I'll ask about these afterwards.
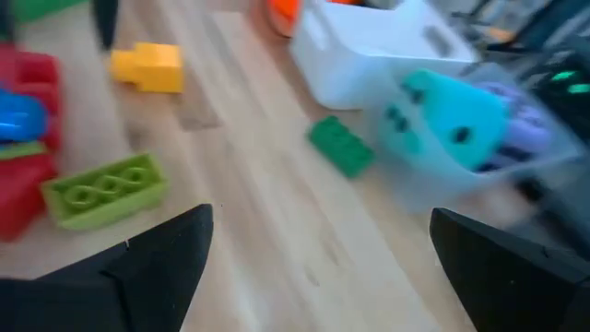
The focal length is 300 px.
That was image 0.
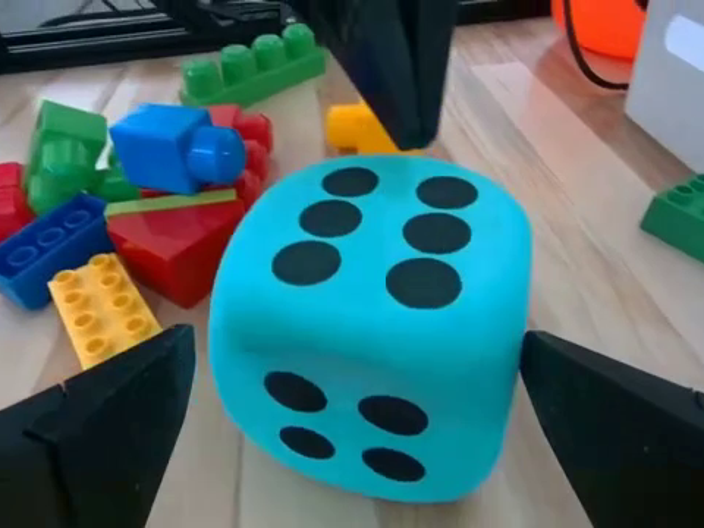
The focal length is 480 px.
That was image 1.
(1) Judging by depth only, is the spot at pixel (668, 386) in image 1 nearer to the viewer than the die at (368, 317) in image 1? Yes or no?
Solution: yes
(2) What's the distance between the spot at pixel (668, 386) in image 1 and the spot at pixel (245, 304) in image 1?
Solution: Somewhere around 3.3in.
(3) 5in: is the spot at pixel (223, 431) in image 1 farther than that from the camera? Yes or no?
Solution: yes
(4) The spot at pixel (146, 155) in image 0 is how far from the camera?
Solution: About 8.3in.
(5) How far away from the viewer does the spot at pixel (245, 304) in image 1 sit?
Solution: Somewhere near 4.4in.
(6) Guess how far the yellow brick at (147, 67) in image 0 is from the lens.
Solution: 10.0in.
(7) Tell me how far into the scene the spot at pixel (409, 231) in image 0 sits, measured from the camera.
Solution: The spot at pixel (409, 231) in image 0 sits about 11.0in away.
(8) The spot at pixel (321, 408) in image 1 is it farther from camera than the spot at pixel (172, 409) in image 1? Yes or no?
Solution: yes
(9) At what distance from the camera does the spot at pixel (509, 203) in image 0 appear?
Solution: It's roughly 13.8in from the lens.
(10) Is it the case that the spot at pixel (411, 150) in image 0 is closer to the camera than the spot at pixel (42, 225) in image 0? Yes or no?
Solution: no
